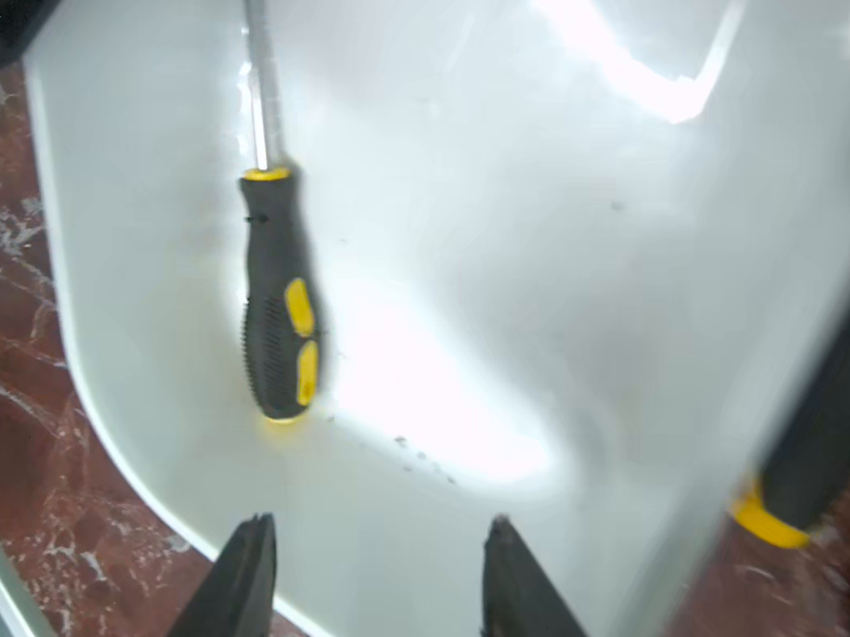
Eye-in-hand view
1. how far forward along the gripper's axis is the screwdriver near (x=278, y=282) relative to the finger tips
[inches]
3.5
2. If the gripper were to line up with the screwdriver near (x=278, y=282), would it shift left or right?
left
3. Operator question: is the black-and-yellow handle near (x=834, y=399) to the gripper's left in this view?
No.
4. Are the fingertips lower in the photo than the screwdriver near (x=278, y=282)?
Yes.
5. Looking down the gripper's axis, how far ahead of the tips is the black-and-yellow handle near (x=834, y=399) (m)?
0.059
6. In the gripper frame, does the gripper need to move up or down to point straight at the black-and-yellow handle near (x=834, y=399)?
down
